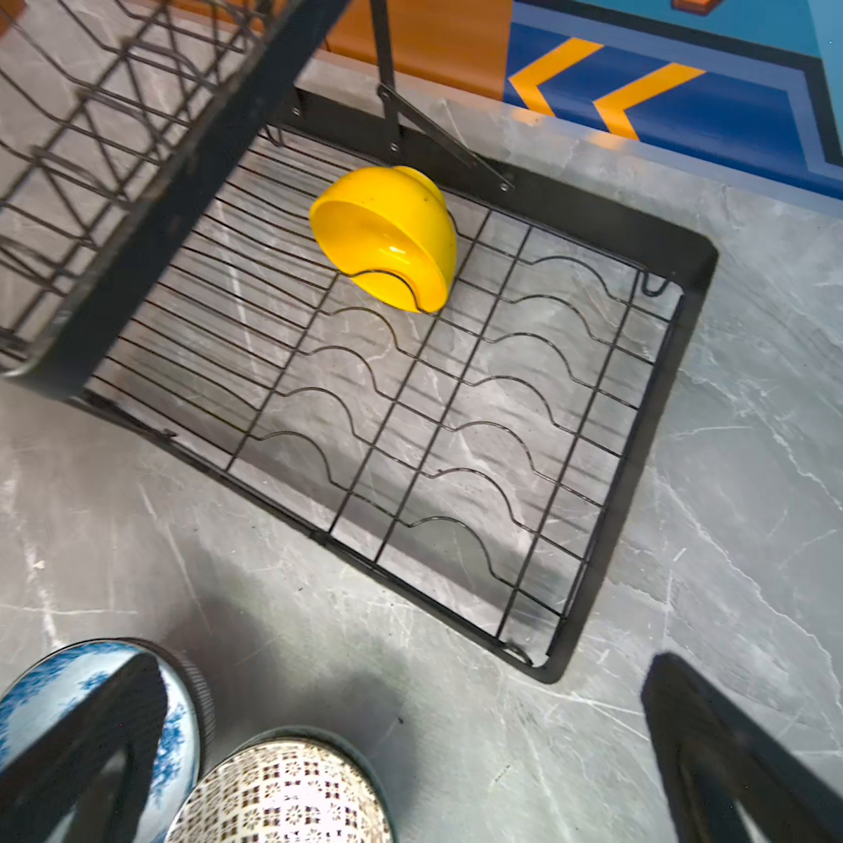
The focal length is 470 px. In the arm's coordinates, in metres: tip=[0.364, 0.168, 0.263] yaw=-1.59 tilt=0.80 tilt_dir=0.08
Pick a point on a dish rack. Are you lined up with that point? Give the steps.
Dish rack: pixel (444, 481)
Where the gripper would land, going straight down: (443, 609)
Offset right in the image: about 0.002 m
Offset up in the image: about 0.081 m
Image right, in the arm's axes = (cos(yaw), sin(yaw)) = (cos(-1.59), sin(-1.59)) = (-0.019, -1.000)
Image up, in the arm's axes = (-sin(yaw), cos(yaw)) = (1.000, -0.019)
Move = offset right * image right + offset up * image up = 0.002 * (-0.019, -1.000) + 0.081 * (1.000, -0.019) = (0.081, -0.004) m
Goal = tip + move = (0.364, 0.168) + (0.081, -0.004) = (0.445, 0.164) m
Distance to move = sqrt(0.081^2 + (-0.004)^2) = 0.081 m
Lined up (within 0.02 m)? 0.081 >= 0.02, so no
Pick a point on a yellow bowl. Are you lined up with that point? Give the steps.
Yellow bowl: pixel (388, 215)
Where the gripper would land, going straight down: (443, 609)
Offset right in the image: about -0.025 m
Offset up in the image: about 0.217 m
Image right, in the arm's axes = (cos(yaw), sin(yaw)) = (cos(-1.59), sin(-1.59)) = (-0.019, -1.000)
Image up, in the arm's axes = (-sin(yaw), cos(yaw)) = (1.000, -0.019)
Move = offset right * image right + offset up * image up = -0.025 * (-0.019, -1.000) + 0.217 * (1.000, -0.019) = (0.217, 0.021) m
Goal = tip + move = (0.364, 0.168) + (0.217, 0.021) = (0.581, 0.189) m
Distance to move = sqrt(0.217^2 + 0.021^2) = 0.218 m
Lined up (within 0.02 m)? 0.218 >= 0.02, so no
